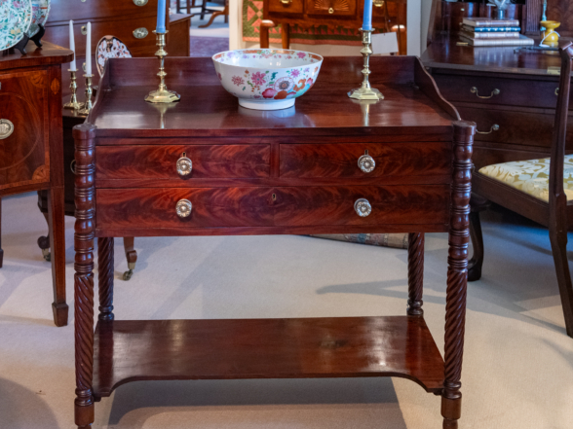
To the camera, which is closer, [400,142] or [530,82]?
[400,142]

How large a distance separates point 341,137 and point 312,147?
0.07 m

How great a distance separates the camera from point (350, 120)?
1.83 metres

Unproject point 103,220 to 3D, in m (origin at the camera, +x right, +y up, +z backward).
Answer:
(-0.43, -0.01, -1.77)

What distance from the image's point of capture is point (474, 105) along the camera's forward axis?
309 cm

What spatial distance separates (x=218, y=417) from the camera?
2.13 m

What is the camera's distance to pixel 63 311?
8.45 feet

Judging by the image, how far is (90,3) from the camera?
3.54m

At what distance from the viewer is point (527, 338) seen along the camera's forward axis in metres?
2.58

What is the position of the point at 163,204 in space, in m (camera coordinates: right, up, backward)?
(-0.29, 0.02, -1.78)

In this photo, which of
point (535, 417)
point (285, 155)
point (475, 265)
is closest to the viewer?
point (285, 155)

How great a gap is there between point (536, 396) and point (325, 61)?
116 centimetres

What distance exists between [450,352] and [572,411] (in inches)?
20.0

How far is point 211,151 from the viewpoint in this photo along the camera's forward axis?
1.76 m

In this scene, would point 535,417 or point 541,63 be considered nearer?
point 535,417

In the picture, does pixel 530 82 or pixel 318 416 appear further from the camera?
pixel 530 82

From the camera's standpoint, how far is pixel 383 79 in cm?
222

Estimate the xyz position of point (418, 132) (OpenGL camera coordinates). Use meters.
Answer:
(0.31, 0.19, -1.77)

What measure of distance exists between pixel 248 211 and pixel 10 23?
41.3 inches

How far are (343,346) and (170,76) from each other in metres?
0.92

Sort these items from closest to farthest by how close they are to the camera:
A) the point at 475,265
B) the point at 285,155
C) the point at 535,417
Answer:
the point at 285,155 → the point at 535,417 → the point at 475,265

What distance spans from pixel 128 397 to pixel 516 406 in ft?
3.71

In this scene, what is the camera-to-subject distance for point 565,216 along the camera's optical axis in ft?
8.35
